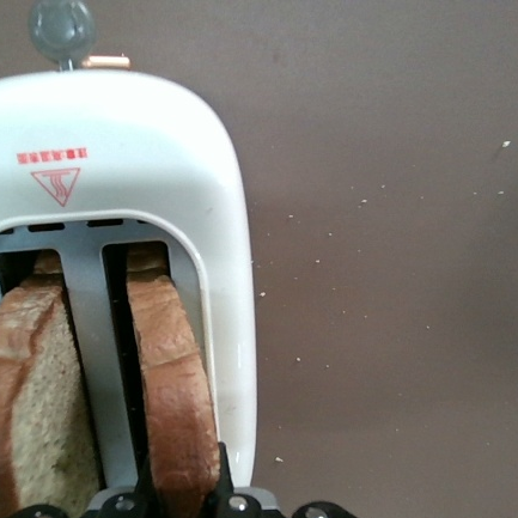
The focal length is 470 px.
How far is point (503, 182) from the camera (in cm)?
33.4
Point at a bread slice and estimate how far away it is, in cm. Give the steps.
Location: (183, 448)
Edges: (144, 405), (211, 396)
Span in pixels = sqrt((211 - 144)**2 + (405 - 396)**2) = 68 px
Real span ~ 1.9 cm
Distance from the camera = focal length * real span / span in pixels = 470 * 1.9 / 68 = 13.1 cm
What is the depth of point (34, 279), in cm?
18.5
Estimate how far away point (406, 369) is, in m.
0.387
